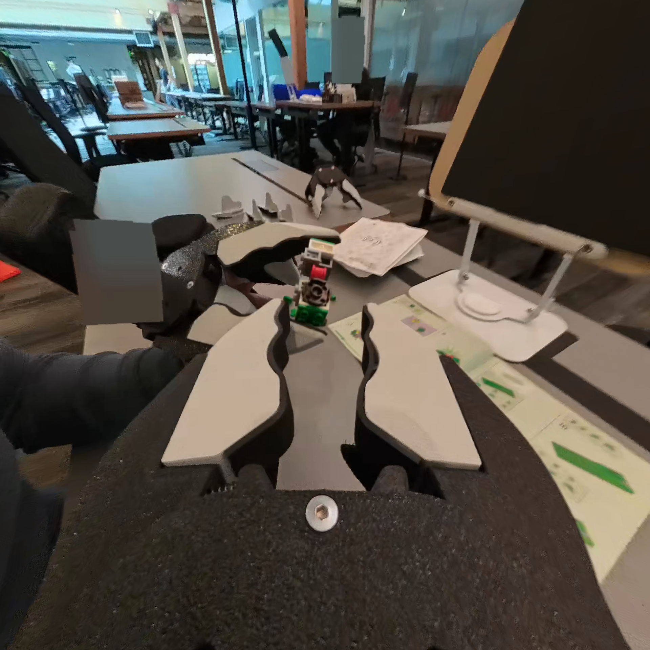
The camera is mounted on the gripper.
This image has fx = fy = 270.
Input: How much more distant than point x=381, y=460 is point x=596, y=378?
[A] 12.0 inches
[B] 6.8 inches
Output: [A] 12.0 inches
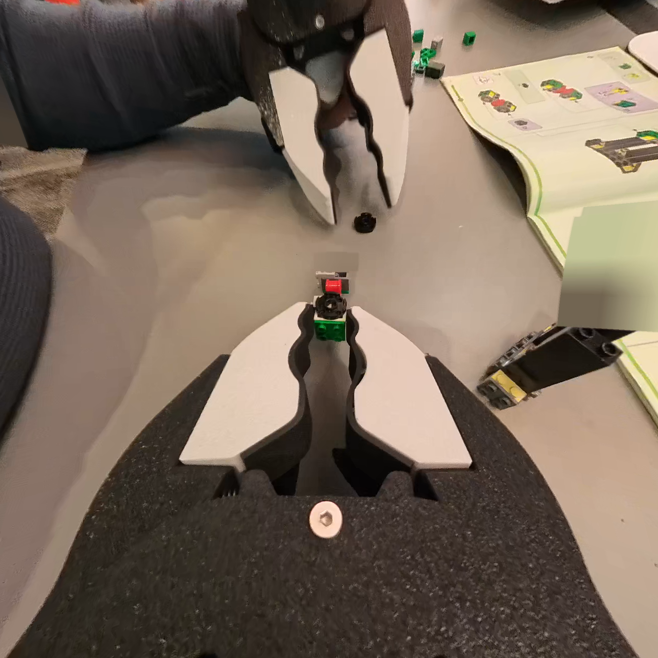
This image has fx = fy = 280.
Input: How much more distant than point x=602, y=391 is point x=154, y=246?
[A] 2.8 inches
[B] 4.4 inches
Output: [A] 2.8 inches
